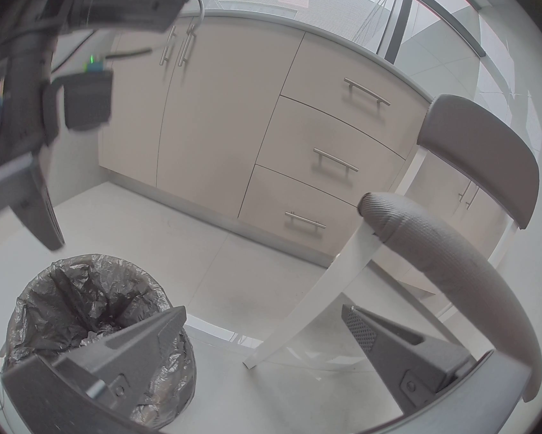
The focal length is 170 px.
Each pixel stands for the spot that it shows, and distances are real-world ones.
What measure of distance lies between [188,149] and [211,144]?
0.095 m

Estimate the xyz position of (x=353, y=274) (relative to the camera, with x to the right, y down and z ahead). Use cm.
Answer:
(7.6, 5.1, 13.8)

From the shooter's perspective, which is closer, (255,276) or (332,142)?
(332,142)

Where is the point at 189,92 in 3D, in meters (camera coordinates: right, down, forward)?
(-0.260, -0.409, 0.428)

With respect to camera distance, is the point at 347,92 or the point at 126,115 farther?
the point at 126,115

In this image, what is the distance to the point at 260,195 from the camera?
0.569 meters

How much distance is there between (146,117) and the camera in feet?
1.534

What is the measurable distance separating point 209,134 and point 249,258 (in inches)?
18.45

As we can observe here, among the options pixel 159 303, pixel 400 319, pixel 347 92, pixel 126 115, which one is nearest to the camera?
pixel 400 319

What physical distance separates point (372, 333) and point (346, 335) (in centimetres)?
57.8

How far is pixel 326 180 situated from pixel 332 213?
0.404 ft

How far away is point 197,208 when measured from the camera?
69.0cm

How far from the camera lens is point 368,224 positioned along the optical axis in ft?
0.397

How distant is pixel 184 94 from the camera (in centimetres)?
43.1

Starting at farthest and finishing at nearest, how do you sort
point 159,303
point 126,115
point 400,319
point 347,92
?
point 126,115, point 347,92, point 159,303, point 400,319

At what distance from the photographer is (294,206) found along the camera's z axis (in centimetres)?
57.4

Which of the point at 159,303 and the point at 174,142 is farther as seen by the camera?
the point at 174,142

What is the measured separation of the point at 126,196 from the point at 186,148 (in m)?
0.446

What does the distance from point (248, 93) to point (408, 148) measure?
0.527 meters

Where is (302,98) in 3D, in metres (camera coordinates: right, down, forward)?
(0.091, -0.340, 0.416)

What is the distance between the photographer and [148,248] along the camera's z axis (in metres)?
0.475

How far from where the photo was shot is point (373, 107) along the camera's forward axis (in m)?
0.396

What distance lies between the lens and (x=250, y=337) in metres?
0.372
